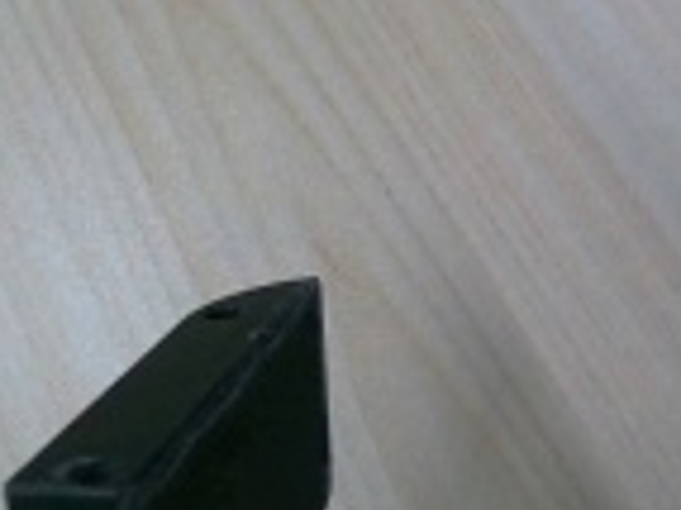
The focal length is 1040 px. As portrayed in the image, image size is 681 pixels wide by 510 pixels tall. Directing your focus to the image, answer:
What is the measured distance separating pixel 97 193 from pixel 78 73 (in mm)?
20

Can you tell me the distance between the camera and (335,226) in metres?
0.145

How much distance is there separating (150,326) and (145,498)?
0.082 meters

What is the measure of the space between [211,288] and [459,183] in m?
0.036

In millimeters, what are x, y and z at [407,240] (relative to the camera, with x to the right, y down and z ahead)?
(9, -2, 142)

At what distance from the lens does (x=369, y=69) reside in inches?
5.97

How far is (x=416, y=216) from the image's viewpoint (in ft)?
0.468

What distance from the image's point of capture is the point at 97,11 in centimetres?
16.7

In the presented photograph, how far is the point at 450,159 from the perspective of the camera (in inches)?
5.66

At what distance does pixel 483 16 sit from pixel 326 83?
24 millimetres

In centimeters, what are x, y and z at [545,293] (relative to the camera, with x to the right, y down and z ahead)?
(2.7, 0.5, 13.4)

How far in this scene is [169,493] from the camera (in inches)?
2.73

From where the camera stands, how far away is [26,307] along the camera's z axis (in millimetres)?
155

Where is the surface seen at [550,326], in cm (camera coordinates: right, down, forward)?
(2.7, 0.9, 13.3)

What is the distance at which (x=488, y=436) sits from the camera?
13.1 cm

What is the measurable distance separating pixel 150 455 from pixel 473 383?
0.228 ft

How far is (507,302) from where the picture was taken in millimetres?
135

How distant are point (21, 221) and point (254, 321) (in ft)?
0.266

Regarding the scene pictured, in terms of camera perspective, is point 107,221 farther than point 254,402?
Yes

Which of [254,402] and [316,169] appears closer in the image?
[254,402]

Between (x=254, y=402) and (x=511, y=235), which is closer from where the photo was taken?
(x=254, y=402)
